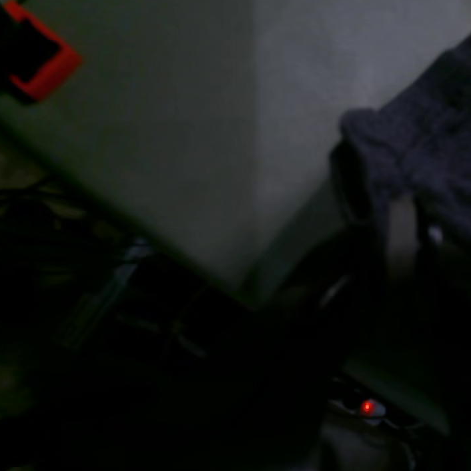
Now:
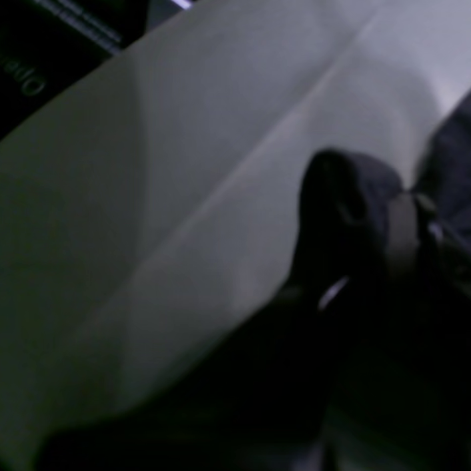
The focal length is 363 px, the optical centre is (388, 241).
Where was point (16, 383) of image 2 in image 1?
[161, 145]
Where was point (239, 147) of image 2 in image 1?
out of view
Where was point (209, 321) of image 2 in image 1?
[334, 96]
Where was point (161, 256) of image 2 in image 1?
[278, 31]
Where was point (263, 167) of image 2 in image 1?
out of view
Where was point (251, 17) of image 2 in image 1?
out of view
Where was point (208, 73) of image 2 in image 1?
out of view
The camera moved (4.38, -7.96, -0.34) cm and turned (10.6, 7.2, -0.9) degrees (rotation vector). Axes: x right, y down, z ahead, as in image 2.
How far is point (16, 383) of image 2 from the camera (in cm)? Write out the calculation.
In image 1: (161, 145)
Lens distortion: too large to triangulate
Depth ≈ 15.9 cm
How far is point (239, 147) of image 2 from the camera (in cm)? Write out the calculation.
In image 1: out of view, so can't triangulate
Depth ≈ 22.3 cm
